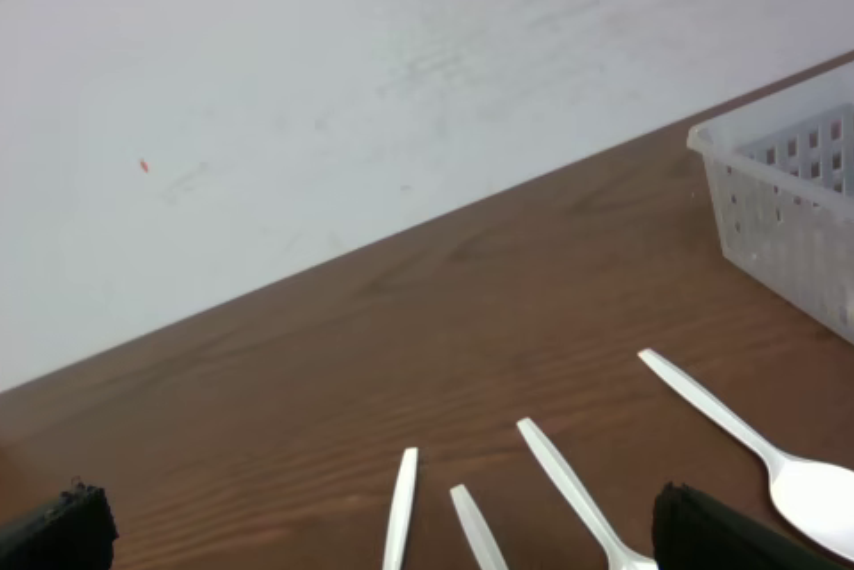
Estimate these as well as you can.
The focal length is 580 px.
Considering the spoon at 840,508 and the white perforated basket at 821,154, the one nearest the gripper tips turns out to be the spoon.
The horizontal and vertical correction to target the white plastic utensil at 491,563 is 54 mm right and 148 mm down.
Depth-wise, along the approach, the white plastic utensil at 491,563 lies in front of the fingers by 117 mm.
